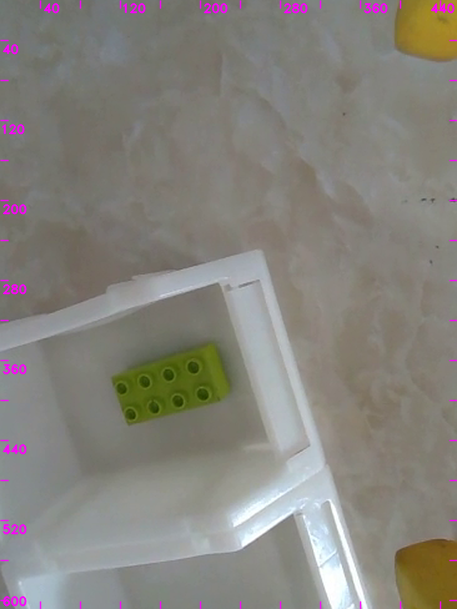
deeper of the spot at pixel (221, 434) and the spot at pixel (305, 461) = spot at pixel (221, 434)
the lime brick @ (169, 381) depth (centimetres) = 28
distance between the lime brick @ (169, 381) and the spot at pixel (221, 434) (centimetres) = 5
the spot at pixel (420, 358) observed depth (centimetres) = 26
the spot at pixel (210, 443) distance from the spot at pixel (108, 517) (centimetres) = 7
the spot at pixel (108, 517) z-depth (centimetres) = 28
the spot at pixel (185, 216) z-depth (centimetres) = 29
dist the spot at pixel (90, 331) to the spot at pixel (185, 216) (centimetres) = 10
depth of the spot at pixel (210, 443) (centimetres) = 30
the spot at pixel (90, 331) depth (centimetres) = 32
